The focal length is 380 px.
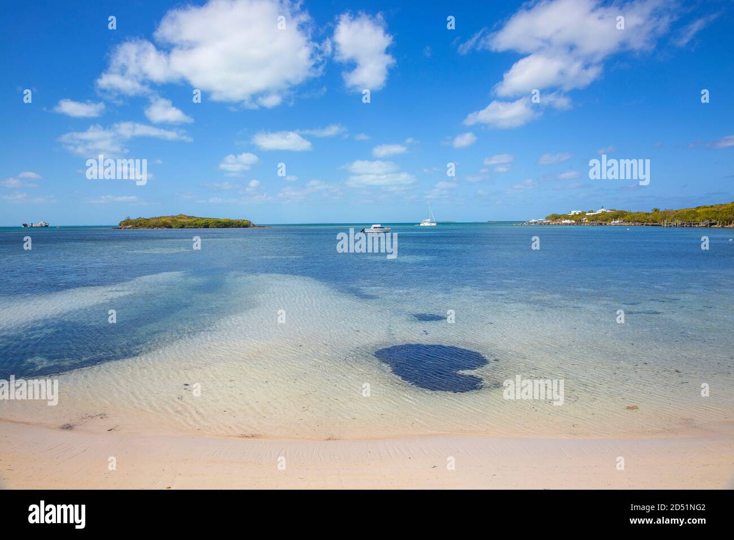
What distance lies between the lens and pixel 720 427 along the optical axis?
773 cm

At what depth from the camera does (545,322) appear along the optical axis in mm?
16359

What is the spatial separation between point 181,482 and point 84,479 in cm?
155

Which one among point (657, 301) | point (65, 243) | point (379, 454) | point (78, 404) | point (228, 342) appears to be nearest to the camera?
point (379, 454)

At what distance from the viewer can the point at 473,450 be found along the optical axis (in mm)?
6891

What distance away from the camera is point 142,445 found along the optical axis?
701 centimetres

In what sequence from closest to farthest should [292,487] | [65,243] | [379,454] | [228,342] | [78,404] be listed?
[292,487], [379,454], [78,404], [228,342], [65,243]

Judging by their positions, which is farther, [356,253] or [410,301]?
[356,253]

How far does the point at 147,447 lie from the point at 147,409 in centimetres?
209

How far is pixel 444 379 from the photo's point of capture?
10.4 m

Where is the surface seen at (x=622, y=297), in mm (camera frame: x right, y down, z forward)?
(14715, 1577, 21656)

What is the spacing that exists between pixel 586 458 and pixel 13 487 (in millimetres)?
9073

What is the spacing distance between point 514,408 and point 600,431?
171 cm

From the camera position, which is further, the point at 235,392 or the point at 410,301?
the point at 410,301

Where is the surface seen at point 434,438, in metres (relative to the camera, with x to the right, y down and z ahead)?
(1.33, 3.32, 7.44)

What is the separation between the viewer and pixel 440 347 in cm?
1326

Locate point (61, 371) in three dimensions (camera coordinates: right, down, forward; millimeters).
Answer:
(-8887, 2962, 10930)

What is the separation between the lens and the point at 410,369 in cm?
1128

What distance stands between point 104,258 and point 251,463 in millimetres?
49259

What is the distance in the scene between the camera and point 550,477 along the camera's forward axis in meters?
5.89

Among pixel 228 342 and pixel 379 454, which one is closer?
pixel 379 454

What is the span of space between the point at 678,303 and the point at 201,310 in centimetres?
2478

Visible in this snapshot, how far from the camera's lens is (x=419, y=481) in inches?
224
